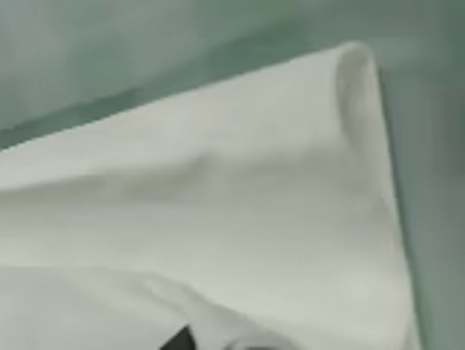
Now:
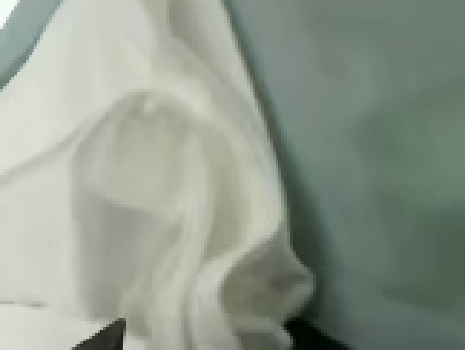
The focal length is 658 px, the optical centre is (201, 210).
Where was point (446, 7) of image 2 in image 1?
out of view
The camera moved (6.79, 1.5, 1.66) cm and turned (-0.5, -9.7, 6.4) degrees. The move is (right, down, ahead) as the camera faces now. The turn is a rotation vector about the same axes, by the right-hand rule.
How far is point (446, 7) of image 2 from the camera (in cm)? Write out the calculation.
Match in image 1: out of view, so can't triangulate
Estimated depth ≈ 10.8 cm
